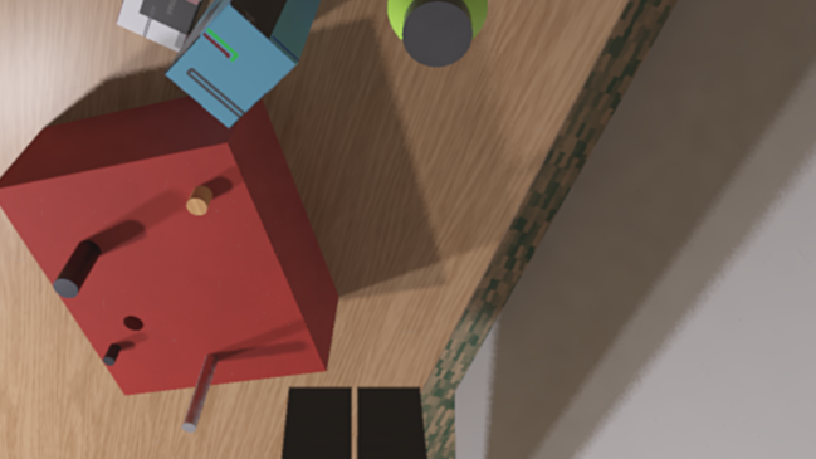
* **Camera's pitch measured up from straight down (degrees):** 38
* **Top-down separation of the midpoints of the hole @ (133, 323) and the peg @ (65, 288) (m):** 0.06
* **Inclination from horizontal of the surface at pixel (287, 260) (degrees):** 89
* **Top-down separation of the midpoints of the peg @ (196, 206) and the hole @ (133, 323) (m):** 0.12
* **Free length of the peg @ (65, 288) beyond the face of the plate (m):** 0.04
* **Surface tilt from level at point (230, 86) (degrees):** 0
